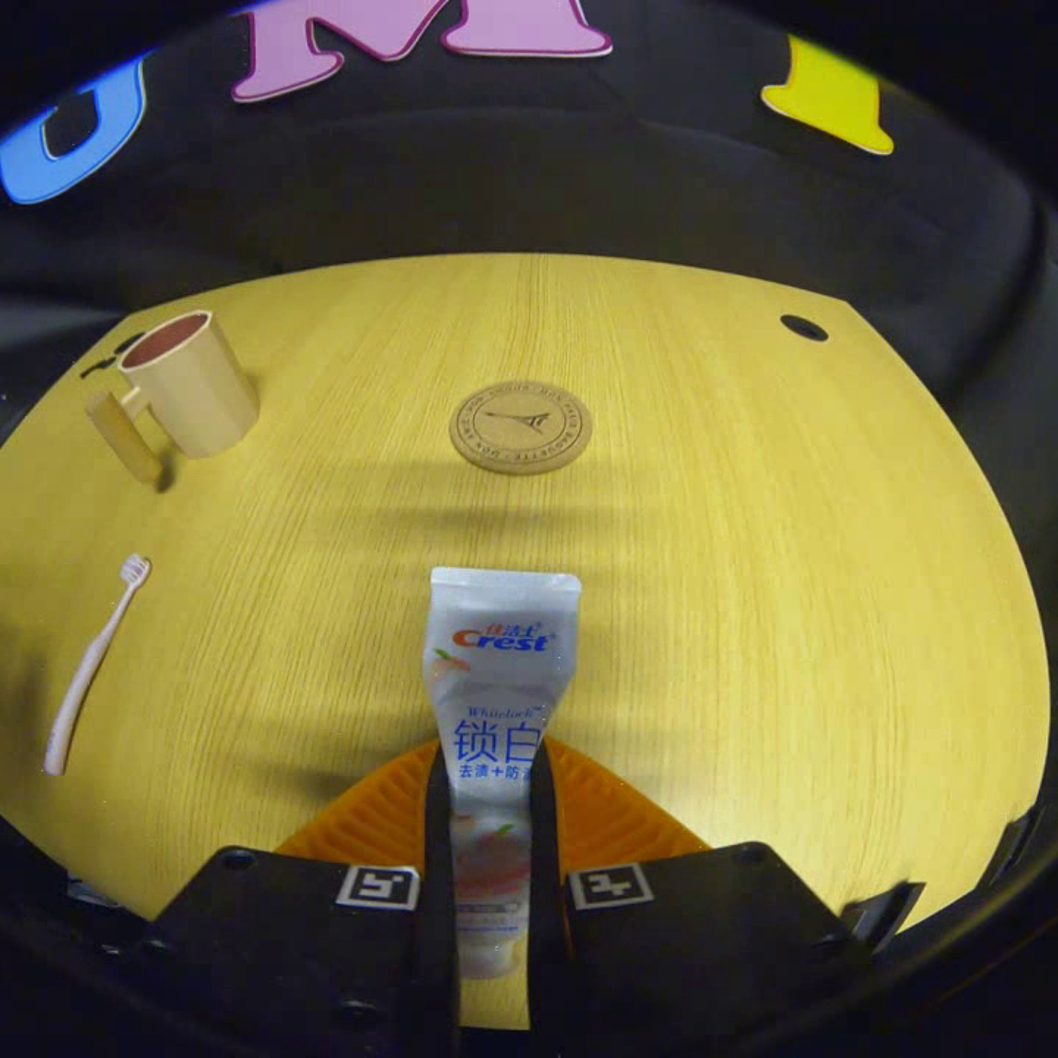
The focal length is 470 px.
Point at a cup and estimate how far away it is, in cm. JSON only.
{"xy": [193, 385], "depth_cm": 26.9}
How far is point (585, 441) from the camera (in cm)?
29.0
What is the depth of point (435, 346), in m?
0.38
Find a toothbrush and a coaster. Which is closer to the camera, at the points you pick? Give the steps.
Toothbrush: at (90, 667), depth ≈ 21.7 cm
Coaster: at (520, 426), depth ≈ 30.3 cm
Compare the depths: 21.7 < 30.3
Answer: toothbrush
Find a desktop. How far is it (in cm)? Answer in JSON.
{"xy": [779, 616], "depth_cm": 21.0}
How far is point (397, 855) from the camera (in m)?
0.08
